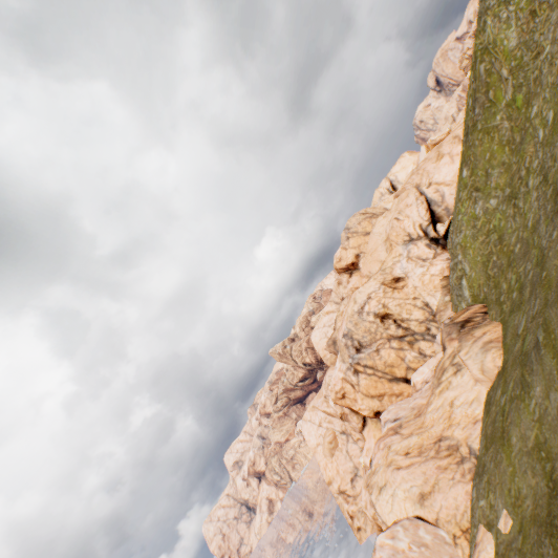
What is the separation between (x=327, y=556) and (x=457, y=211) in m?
74.6

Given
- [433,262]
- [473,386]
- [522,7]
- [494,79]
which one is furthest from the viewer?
[433,262]

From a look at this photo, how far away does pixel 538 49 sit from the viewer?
27.4 m

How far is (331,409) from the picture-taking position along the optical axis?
6909 centimetres

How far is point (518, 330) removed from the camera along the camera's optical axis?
21002 millimetres

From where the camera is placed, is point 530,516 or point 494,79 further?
point 494,79

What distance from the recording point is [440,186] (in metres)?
49.4

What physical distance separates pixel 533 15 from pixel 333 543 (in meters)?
90.4

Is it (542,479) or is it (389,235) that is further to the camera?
(389,235)

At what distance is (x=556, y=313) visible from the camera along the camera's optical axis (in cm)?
1318

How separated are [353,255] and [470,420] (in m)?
49.7

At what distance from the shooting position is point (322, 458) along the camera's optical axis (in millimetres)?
72489

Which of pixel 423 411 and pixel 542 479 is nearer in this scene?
pixel 542 479

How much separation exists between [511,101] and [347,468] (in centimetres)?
6671

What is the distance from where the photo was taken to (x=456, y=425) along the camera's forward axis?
25.1 metres

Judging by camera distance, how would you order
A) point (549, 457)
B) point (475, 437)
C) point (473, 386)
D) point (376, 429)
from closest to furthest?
point (549, 457)
point (475, 437)
point (473, 386)
point (376, 429)

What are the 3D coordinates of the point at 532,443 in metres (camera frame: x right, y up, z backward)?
(10.63, -6.89, -14.39)

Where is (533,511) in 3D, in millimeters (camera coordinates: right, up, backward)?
(9733, -8883, -13045)

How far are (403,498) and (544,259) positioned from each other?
1812 centimetres

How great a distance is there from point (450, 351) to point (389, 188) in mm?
58994

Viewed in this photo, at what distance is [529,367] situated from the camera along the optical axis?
52.4 feet

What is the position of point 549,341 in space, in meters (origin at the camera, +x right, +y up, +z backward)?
(10.72, -2.50, -13.80)

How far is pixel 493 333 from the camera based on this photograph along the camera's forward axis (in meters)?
26.1
